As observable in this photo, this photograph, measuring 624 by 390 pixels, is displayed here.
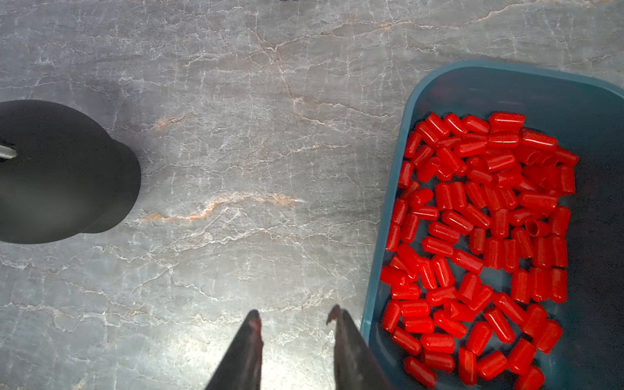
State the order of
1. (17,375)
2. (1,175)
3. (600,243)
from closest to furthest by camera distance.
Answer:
1. (1,175)
2. (600,243)
3. (17,375)

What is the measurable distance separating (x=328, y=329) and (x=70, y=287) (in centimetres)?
26.9

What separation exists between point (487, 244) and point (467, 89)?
0.122m

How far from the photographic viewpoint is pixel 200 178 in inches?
10.74

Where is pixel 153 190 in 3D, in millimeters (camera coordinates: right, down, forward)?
(-173, -5, 275)

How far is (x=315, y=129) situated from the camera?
27.1 centimetres

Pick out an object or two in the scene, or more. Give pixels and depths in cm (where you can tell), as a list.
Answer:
- blue tray (617, 119)
- black dome (48, 184): 18.1 cm
- gray table (201, 111): 28.5 cm

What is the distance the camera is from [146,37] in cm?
30.7

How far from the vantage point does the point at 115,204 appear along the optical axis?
0.246 m

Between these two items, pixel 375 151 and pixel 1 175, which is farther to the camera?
pixel 375 151

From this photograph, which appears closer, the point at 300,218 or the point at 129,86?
the point at 300,218

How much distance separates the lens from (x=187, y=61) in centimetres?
29.7

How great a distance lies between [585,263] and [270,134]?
0.278m

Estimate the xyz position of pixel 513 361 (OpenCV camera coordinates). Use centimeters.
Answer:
(15.1, 11.6, 21.9)

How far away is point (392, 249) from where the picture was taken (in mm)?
236

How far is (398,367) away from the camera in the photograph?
228 millimetres

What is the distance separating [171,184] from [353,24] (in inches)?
10.13

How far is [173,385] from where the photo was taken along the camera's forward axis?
245 millimetres
